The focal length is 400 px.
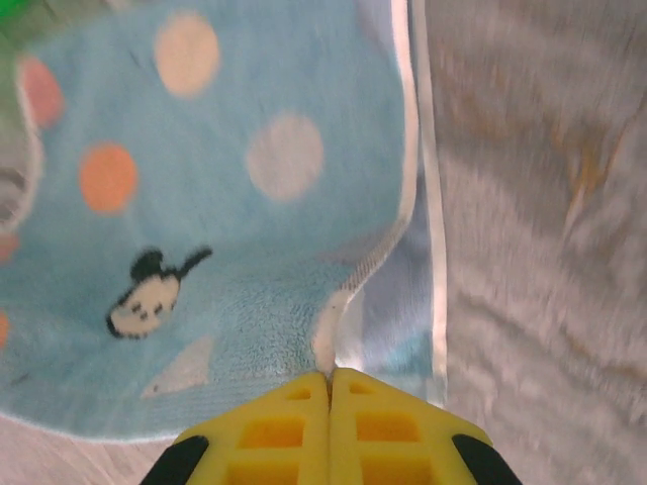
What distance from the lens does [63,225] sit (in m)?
0.261

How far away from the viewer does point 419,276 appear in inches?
7.10

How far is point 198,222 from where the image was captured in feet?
0.738

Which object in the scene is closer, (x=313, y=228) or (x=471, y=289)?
(x=471, y=289)

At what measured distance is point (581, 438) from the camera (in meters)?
0.156

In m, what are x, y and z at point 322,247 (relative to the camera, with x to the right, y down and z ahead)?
(-0.001, 0.002, 0.191)

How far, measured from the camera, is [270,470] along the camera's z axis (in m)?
0.059

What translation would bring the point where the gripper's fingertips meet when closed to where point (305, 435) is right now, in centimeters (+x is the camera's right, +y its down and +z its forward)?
(-0.4, -0.4, -2.8)

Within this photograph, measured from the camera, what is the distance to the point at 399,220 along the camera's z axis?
181mm

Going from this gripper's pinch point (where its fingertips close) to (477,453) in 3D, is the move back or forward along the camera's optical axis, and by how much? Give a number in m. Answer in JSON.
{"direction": "back", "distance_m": 0.035}

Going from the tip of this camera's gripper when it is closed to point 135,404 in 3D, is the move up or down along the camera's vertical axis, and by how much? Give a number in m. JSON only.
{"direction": "down", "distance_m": 0.032}

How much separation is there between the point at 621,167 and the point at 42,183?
34.0 cm

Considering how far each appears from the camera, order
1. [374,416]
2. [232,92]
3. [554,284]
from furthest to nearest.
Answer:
[232,92]
[554,284]
[374,416]

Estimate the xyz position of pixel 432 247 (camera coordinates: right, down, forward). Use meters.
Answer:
(0.049, 0.002, 0.180)

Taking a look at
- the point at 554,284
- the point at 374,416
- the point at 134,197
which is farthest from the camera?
the point at 134,197

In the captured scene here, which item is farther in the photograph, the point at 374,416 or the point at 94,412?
the point at 94,412

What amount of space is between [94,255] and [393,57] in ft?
0.682

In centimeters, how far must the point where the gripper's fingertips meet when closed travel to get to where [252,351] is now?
4.8

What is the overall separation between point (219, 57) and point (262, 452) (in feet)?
0.733

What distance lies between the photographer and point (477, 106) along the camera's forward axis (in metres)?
0.175

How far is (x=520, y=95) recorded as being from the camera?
16.9 cm

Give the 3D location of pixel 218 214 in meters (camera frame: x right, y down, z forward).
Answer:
(-0.059, -0.016, 0.221)

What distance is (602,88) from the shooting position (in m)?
0.158

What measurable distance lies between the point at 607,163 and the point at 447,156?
0.062 m

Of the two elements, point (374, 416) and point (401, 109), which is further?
point (401, 109)

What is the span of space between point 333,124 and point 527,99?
0.088 metres

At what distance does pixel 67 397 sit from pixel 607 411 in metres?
0.231
